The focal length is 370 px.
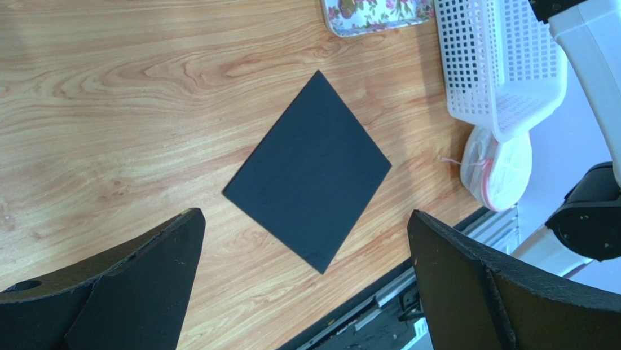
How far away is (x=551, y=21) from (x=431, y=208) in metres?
0.399

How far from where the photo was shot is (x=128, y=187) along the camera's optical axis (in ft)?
1.174

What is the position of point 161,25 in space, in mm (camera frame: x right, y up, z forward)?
(-147, 147, 356)

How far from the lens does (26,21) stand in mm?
296

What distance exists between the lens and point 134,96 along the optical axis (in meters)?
0.351

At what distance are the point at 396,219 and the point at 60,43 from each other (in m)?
0.498

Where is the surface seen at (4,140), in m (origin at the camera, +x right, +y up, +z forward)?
(-0.253, 0.029, 0.297)

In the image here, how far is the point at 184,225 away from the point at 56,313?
0.063 meters

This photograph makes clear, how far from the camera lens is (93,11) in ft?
1.056

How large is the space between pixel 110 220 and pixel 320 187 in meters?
0.255

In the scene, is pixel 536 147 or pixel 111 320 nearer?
pixel 111 320

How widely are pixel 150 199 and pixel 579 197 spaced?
436 millimetres

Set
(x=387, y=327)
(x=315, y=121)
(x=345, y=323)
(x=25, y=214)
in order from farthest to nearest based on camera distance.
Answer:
(x=387, y=327)
(x=345, y=323)
(x=315, y=121)
(x=25, y=214)

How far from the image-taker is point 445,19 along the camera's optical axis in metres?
0.572

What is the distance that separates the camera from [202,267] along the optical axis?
1.360 ft

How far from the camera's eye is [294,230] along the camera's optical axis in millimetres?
483

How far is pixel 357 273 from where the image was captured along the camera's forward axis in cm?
56.4

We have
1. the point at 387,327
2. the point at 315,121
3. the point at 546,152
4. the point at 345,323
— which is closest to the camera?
the point at 315,121

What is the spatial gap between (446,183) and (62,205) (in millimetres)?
589

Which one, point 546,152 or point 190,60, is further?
point 546,152

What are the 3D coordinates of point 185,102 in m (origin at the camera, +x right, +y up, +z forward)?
(-0.130, 0.076, 0.380)

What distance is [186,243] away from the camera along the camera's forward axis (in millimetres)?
127

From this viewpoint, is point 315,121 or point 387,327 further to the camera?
point 387,327
